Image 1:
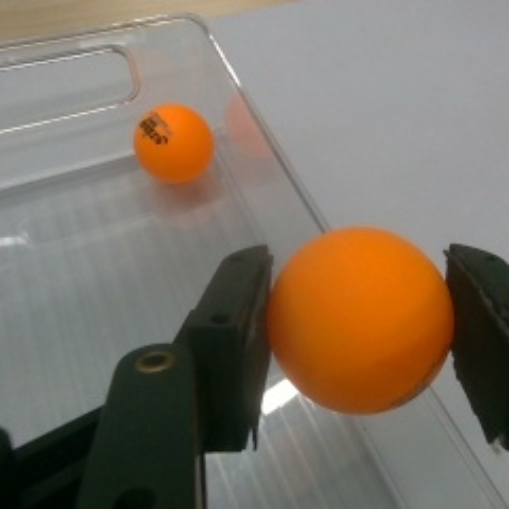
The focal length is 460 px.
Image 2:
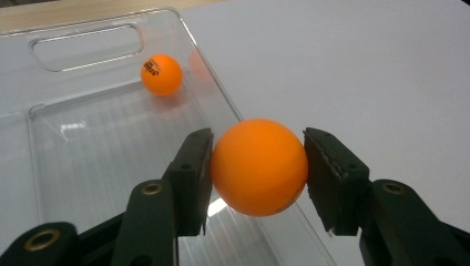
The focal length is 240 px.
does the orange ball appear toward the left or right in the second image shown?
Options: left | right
left
